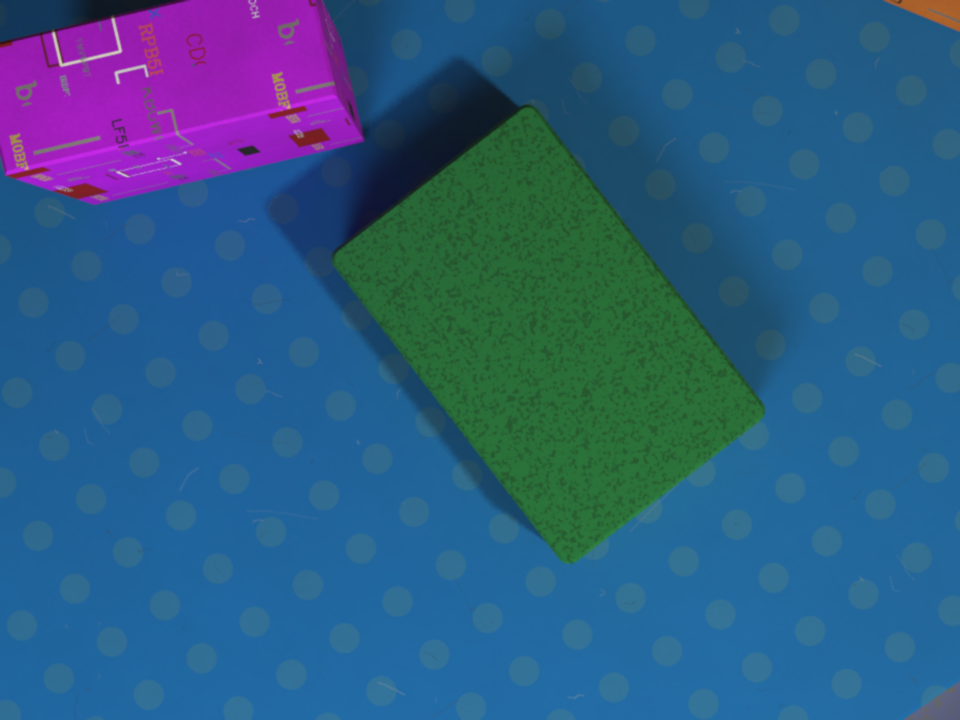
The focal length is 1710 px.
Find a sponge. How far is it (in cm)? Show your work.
Pixel: (548, 334)
Endpoints: (428, 178), (668, 490)
Size in pixels = √((668 − 428)² + (490 − 178)²) = 394 px
Real size ≈ 10.4 cm
Distance = focal length × real size / size in pixels = 1710 × 10.4 / 394 = 45.1 cm
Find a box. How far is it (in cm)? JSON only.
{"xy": [173, 96], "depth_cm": 38.7}
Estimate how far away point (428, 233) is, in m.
0.45
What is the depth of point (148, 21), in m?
0.39
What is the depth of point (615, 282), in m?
0.45
